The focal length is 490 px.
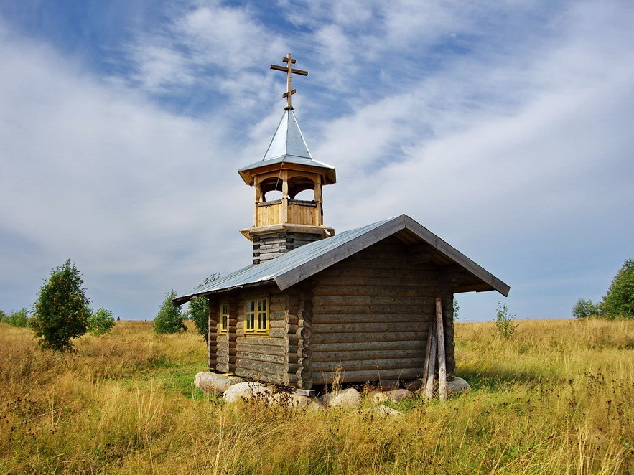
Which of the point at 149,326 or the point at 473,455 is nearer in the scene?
the point at 473,455

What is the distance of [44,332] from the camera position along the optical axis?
62.0 ft

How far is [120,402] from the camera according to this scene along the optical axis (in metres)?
8.13

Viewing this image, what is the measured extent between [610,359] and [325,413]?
32.4 ft

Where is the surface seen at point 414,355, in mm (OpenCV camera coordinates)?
(2366, 2866, 12045)

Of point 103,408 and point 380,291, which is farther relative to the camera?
point 380,291

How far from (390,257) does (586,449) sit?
650 cm

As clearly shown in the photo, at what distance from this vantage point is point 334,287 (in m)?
11.3

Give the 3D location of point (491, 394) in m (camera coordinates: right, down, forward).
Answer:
(3.41, 3.08, 9.74)

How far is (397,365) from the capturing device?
11.8 m

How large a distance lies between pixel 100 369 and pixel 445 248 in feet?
38.0

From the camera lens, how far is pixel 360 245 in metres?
10.6

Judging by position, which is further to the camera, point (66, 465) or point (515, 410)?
point (515, 410)

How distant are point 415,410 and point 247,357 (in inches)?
230

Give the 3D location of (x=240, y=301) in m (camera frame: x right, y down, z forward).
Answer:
(-2.17, 1.79, 13.90)

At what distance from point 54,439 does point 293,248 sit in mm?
11692

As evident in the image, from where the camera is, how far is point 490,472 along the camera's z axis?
5583 mm

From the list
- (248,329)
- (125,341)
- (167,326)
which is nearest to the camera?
(248,329)

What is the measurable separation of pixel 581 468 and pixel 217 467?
160 inches

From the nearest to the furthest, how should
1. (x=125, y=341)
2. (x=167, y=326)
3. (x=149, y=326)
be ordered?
(x=125, y=341), (x=167, y=326), (x=149, y=326)

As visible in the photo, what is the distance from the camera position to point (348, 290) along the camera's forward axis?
11.5 meters

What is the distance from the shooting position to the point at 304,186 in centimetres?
2063

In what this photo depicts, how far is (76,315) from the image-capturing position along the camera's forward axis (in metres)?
19.4
